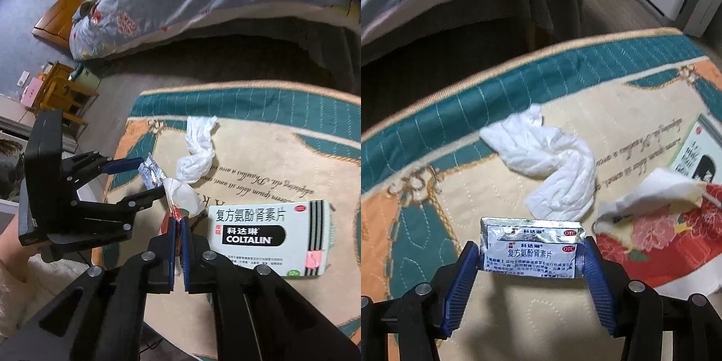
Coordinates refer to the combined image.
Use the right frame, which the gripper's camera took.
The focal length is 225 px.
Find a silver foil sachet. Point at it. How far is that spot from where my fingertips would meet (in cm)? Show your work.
Where the fingertips would meet: pixel (530, 247), depth ≈ 13.1 cm
Silver foil sachet: pixel (533, 248), depth ≈ 11.2 cm
Forward = object depth − fingertip depth = 11.2 − 13.1 = -1.9 cm
Right of the fingertips ≈ 0.1 cm
Down from the fingertips ≈ -0.5 cm
Straight-line distance = √(forward² + right² + down²) = √((-1.9)² + 0.1² + (-0.5)²) = 2.0 cm
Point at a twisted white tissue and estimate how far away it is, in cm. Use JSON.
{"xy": [544, 163], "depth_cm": 16.1}
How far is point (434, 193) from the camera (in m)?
0.159
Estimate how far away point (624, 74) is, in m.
0.197
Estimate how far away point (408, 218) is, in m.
0.153
